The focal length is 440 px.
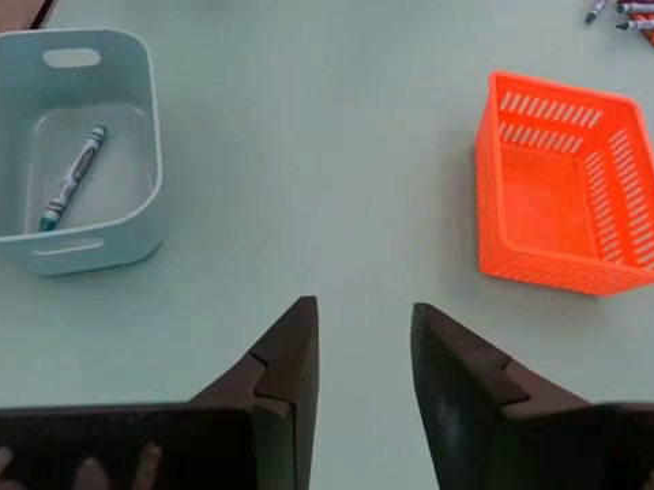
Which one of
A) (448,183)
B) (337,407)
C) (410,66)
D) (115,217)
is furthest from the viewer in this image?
(410,66)

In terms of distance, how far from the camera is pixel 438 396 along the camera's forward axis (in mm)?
84

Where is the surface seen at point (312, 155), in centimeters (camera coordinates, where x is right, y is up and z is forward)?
(-1.1, 6.8, 33.7)

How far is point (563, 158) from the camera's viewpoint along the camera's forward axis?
1.196 feet

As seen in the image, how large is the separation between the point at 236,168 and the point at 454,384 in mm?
273

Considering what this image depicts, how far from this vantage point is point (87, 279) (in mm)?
268

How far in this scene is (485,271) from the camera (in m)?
0.299

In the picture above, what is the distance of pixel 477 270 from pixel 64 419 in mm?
298

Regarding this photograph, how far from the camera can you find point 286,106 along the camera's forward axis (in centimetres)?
35.9

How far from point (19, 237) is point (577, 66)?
19.34 inches

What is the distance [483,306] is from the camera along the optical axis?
0.961 ft

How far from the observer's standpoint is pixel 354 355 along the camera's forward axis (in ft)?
0.870

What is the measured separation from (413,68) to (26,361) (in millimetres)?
371

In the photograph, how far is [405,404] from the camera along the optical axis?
0.837 feet

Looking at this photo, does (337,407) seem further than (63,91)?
No

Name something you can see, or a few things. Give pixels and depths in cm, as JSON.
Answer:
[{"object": "orange slotted plastic basket", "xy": [506, 245], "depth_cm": 25.4}]

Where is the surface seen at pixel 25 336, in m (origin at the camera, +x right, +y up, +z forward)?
(-0.171, -0.052, 0.247)

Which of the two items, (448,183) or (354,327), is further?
(448,183)
